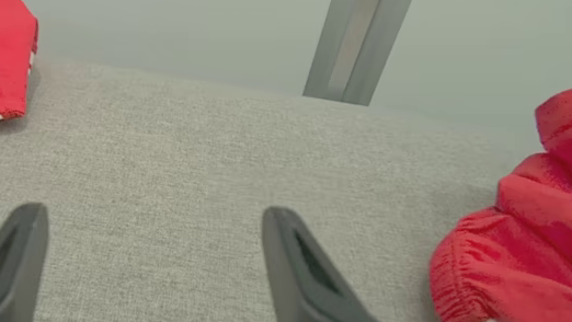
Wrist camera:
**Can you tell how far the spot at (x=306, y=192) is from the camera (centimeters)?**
33.0cm

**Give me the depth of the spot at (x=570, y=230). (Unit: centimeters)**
25.4cm

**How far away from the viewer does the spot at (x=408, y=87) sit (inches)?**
32.3in

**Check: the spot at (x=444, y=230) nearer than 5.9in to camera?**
No

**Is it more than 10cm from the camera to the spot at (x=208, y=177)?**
Yes

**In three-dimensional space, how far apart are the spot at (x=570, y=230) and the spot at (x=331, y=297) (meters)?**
0.200m

